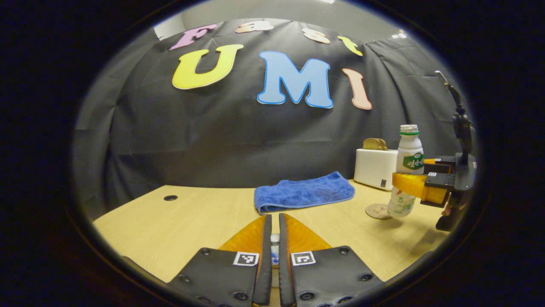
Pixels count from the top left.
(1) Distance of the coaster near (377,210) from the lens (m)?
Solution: 0.256
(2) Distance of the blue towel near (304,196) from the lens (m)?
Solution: 0.376
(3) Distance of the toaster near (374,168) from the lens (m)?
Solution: 0.430
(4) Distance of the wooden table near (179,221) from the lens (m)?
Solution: 0.238
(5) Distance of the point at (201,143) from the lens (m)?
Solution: 0.482
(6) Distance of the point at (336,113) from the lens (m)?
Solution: 0.555
